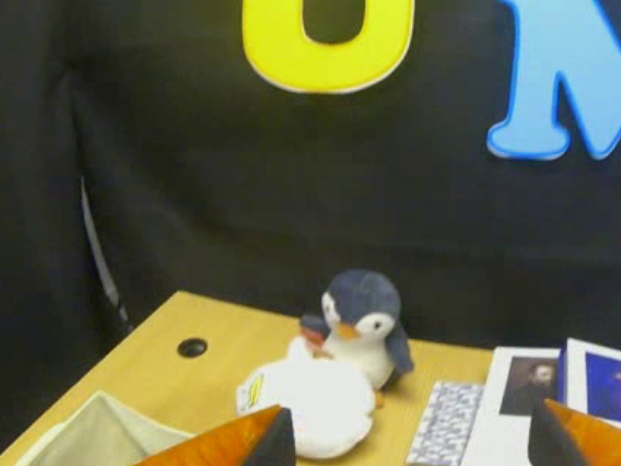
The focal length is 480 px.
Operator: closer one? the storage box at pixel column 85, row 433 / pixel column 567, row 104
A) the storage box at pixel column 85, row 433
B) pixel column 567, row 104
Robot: A) the storage box at pixel column 85, row 433
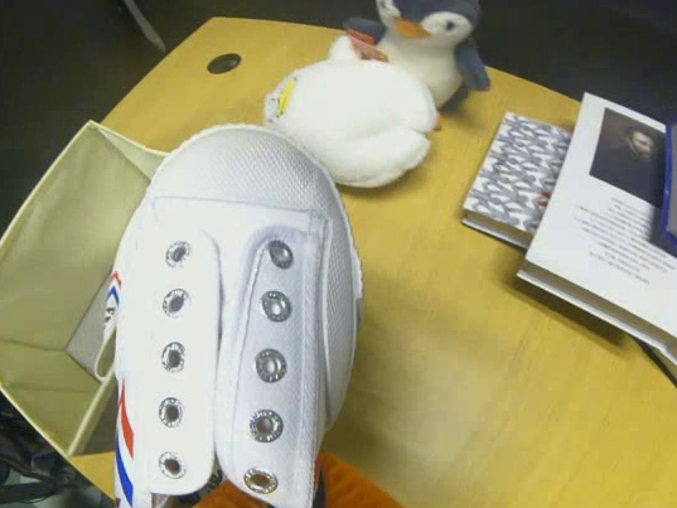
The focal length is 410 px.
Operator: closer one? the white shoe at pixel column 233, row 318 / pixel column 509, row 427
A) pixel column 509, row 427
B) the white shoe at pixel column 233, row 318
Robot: B) the white shoe at pixel column 233, row 318
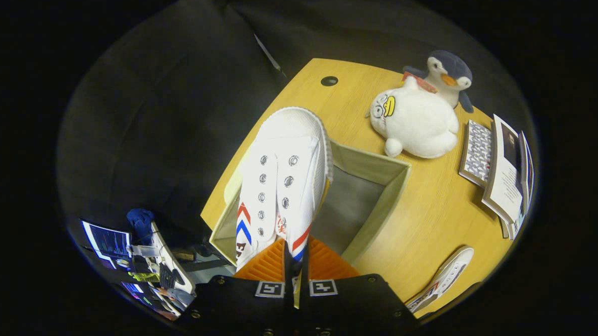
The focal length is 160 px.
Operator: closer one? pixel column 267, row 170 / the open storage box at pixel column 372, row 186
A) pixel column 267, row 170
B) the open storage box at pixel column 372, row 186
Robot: A) pixel column 267, row 170
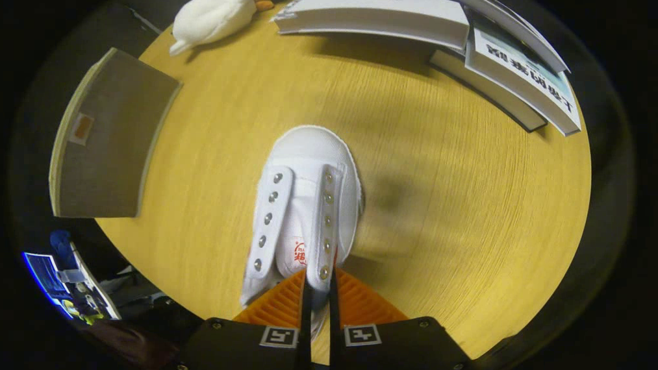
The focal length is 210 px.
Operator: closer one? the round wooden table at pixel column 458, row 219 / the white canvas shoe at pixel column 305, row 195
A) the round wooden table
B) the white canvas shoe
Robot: B) the white canvas shoe
